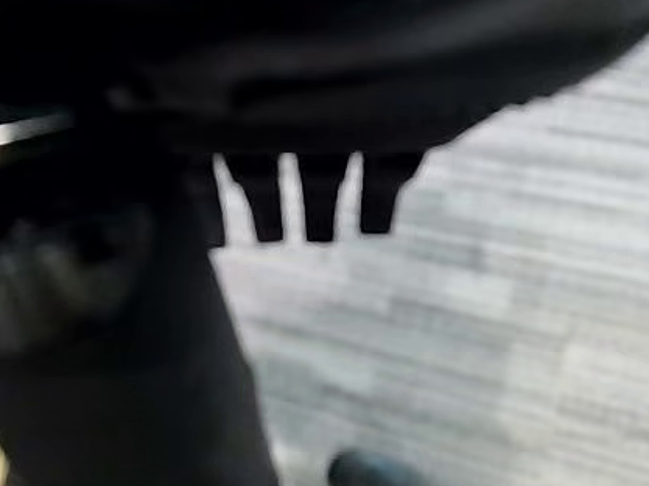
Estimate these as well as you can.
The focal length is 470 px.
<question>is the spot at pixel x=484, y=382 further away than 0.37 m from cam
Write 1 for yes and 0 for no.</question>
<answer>1</answer>
